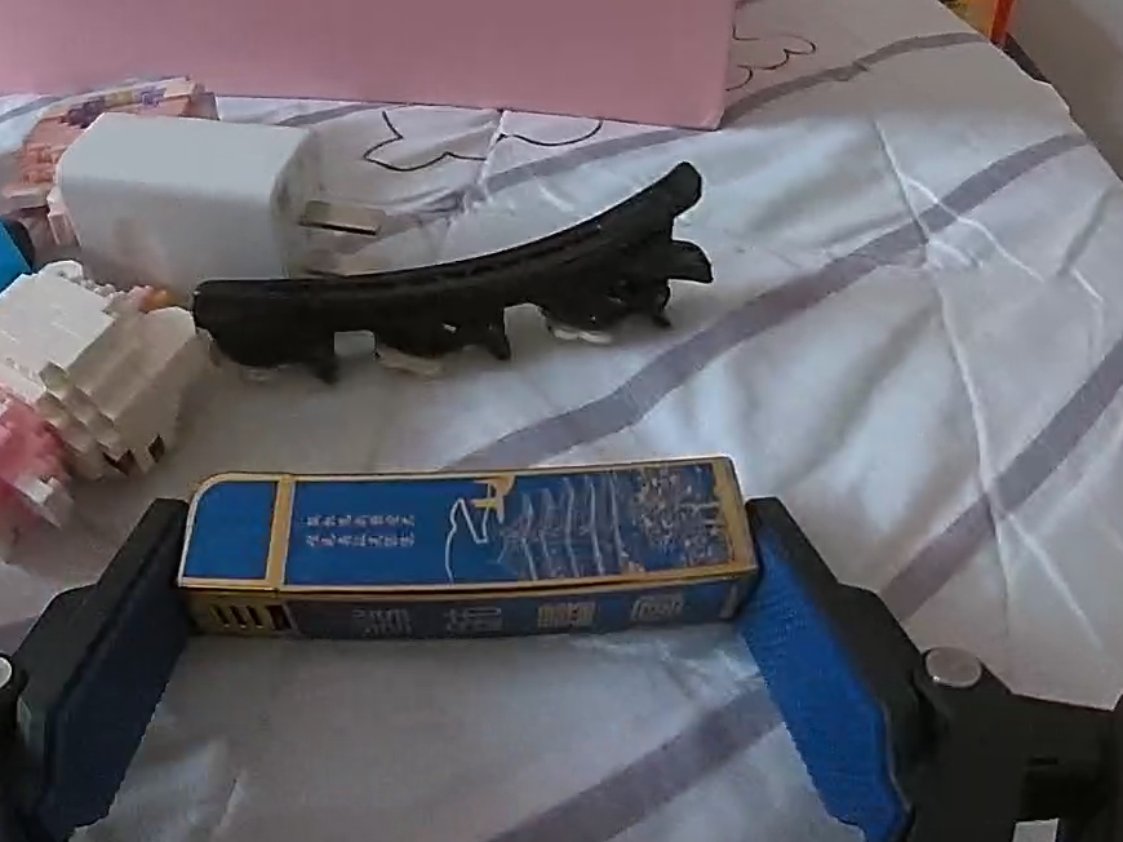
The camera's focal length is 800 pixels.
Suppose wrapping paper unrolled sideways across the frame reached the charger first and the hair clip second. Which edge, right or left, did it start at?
left
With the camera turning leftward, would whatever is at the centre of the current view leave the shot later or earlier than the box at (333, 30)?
earlier
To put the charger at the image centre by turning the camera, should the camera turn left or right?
left
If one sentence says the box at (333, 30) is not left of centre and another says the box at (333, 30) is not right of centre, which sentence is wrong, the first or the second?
the first
